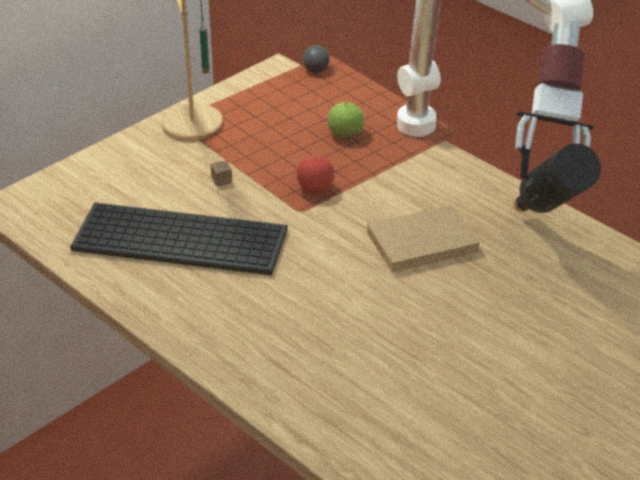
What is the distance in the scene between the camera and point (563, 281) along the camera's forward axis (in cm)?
221.7

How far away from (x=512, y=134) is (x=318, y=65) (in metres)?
1.584

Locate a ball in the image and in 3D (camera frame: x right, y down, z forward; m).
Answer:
(315, 59), at (-0.009, -0.372, 2.708)

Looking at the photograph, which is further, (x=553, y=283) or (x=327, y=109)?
(x=327, y=109)

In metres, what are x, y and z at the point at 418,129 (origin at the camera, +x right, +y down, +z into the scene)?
(0.191, -0.214, 2.544)

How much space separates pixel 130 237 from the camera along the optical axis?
7.501 ft

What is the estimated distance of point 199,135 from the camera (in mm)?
2543

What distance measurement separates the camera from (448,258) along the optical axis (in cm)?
226.2

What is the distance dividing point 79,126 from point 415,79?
78.0 cm

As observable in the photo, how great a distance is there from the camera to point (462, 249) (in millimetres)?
2261

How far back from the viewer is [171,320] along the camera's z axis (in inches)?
84.33

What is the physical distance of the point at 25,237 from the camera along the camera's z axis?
2.314 meters

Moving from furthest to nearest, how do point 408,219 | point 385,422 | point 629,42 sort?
point 629,42 → point 408,219 → point 385,422

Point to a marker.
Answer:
(204,48)

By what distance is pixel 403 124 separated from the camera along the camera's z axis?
255.1 cm

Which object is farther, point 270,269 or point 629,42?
point 629,42

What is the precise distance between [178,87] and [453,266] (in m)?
1.003

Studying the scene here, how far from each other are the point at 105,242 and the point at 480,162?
0.726 metres

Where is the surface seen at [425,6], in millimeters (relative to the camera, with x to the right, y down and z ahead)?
(191, -423, 2378)
